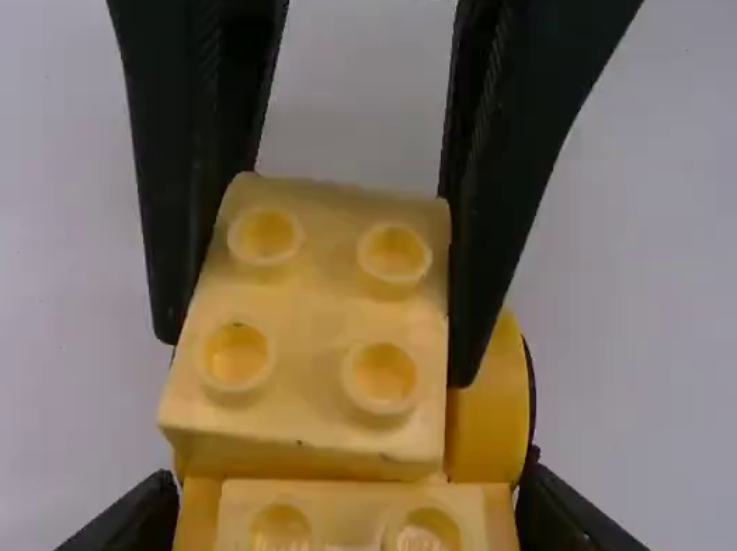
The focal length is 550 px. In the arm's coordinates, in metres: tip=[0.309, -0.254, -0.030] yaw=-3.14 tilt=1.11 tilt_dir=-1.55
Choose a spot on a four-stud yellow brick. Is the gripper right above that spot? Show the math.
Four-stud yellow brick: pixel (312, 325)
Spot straight below the gripper: (349, 498)
Error right in the picture ≈ -0.003 m
Error up in the picture ≈ 0.008 m
Picture right, in the arm's axes = (cos(yaw), sin(yaw)) = (cos(-3.14), sin(-3.14)) = (-1.000, -0.002)
Picture up, in the arm's axes = (-sin(yaw), cos(yaw)) = (0.002, -1.000)
Move = error right * picture right + error up * picture up = -0.003 * (-1.000, -0.002) + 0.008 * (0.002, -1.000) = (0.003, -0.008) m
New position = tip + move = (0.309, -0.254) + (0.003, -0.008) = (0.312, -0.262) m
Distance to move = sqrt(0.003^2 + (-0.008)^2) = 0.009 m
Lined up (within 0.02 m)? 0.009 < 0.02, so yes
